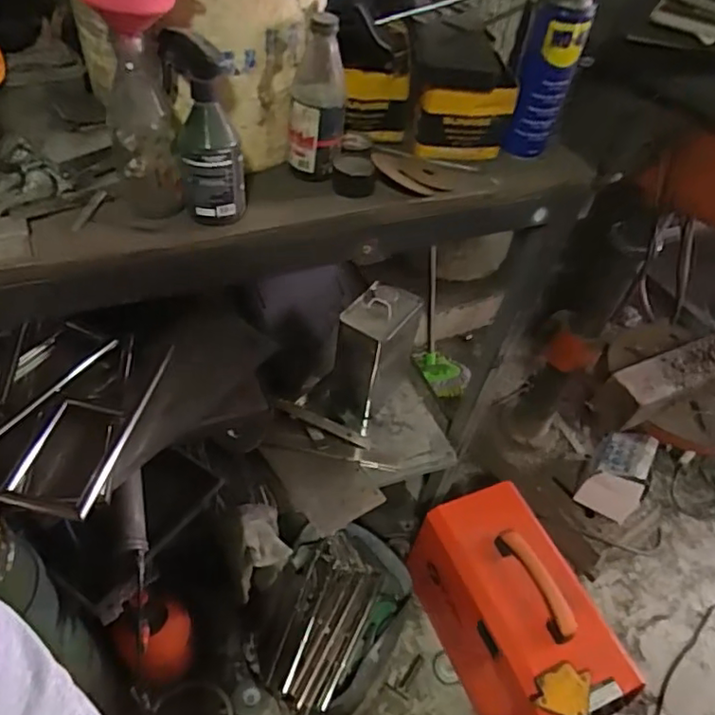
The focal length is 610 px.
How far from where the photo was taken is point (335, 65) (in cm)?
66.3

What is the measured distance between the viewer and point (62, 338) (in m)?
0.964

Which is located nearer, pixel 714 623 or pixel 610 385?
pixel 610 385

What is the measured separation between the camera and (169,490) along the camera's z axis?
1.075 meters

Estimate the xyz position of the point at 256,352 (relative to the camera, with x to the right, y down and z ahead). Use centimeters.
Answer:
(-16.6, -0.6, 98.4)

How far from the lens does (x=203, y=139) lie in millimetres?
603

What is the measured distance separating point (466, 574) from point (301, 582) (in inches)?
13.59

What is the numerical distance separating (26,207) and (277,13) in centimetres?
32.3

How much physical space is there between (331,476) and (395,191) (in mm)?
639

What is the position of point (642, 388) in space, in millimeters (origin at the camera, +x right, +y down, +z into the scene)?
(508, 58, 1105)

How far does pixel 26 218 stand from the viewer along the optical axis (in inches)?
24.52

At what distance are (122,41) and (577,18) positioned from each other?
0.491 m

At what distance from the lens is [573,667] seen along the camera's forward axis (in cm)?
103.1

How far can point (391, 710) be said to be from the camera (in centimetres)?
128.4

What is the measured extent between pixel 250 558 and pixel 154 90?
2.439 feet

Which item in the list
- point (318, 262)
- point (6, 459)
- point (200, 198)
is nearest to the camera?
point (200, 198)

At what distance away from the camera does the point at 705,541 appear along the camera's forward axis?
1692mm

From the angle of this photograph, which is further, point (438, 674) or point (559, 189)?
point (438, 674)

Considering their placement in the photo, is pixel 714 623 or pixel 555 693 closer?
pixel 555 693

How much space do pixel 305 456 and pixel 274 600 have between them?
12.37 inches

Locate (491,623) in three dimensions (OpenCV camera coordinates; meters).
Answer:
(0.243, 0.484, 1.089)

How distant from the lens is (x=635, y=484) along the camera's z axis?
145.4cm

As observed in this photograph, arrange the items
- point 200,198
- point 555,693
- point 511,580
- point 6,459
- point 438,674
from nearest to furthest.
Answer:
point 200,198 < point 6,459 < point 555,693 < point 511,580 < point 438,674
